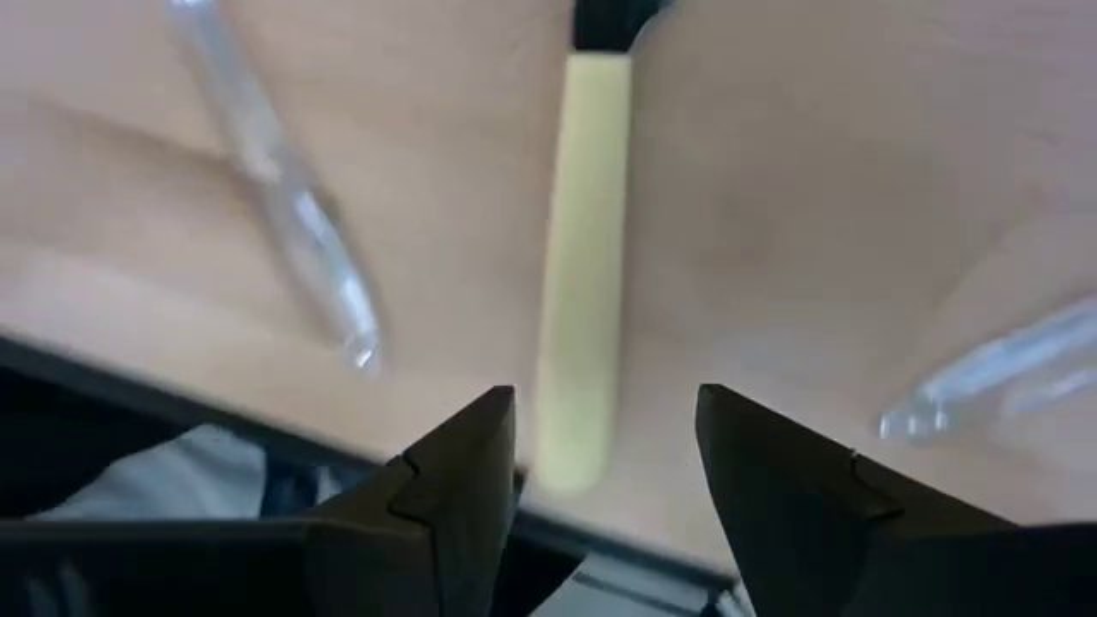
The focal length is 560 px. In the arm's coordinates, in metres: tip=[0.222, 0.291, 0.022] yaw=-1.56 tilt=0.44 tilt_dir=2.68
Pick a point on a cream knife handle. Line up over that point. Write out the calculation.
Cream knife handle: at (583, 257)
Where the gripper would land: (624, 310)
Error right in the picture ≈ -0.010 m
Error up in the picture ≈ 0.013 m
Picture right, in the arm's axes = (cos(yaw), sin(yaw)) = (cos(-1.56), sin(-1.56)) = (0.011, -1.000)
Picture up, in the arm's axes = (-sin(yaw), cos(yaw)) = (1.000, 0.011)
Move = error right × picture right + error up × picture up = -0.010 × (0.011, -1.000) + 0.013 × (1.000, 0.011) = (0.013, 0.010) m
Target = tip + move = (0.222, 0.291) + (0.013, 0.010) = (0.235, 0.301) m
Length of the move = √(0.013² + 0.010²) = 0.016 m
Lined up before the move (within 0.02 m)? 0.016 < 0.02, so yes
